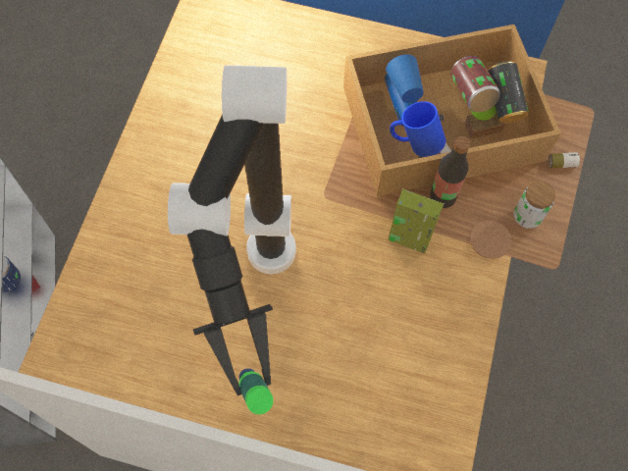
Query: Measured side to side, is the mug at <423, 136> larger than 0.27 m? (yes/no)
Result: No
Query: What's the real length of the can at <475, 83>, longest dimension? Report lengths in metres. Number only.
Result: 0.13
Query: Please tell me the depth of the bottle at <451, 174> as seen from the camera. Report lengths in metres. Number only.
Result: 1.61
Query: What depth would a depth sensor at the camera report for the can at <475, 83>? Report lengths in metres. Number only.
Result: 1.68
